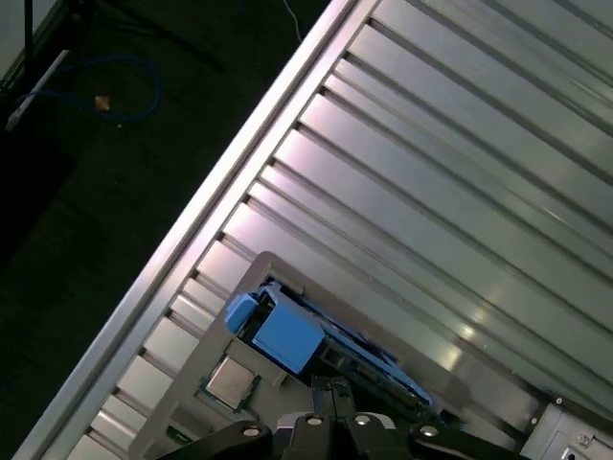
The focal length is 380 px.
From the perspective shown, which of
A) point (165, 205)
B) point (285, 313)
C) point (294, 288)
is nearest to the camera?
point (285, 313)

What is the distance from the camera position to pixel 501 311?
0.33 metres

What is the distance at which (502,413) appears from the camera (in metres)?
0.33

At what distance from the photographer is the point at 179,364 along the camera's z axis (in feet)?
1.06

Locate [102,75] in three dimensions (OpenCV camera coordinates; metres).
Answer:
(-0.632, -0.492, 1.159)

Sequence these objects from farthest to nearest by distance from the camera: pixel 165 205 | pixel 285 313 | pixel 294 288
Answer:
pixel 165 205
pixel 294 288
pixel 285 313

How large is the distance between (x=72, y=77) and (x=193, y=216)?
1132mm

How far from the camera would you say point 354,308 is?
0.33 m

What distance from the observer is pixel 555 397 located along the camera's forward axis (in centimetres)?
31.5

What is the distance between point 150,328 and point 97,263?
92.6 centimetres

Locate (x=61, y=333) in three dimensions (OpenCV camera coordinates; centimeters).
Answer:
(-71.8, 28.9, 110.0)

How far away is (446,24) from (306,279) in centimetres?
26.6

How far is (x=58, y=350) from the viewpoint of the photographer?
109.7 centimetres

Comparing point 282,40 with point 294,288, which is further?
point 282,40

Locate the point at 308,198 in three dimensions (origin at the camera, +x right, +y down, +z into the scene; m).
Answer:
(0.002, -0.031, 0.335)

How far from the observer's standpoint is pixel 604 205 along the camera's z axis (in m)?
0.34

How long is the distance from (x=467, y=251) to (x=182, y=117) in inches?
40.85

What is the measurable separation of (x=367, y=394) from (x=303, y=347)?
0.04 meters

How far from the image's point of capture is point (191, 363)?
317 millimetres

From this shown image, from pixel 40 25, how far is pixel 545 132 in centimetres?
126.2

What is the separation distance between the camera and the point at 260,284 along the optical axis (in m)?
0.32

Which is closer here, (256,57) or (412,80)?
(412,80)

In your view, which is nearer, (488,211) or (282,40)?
(488,211)
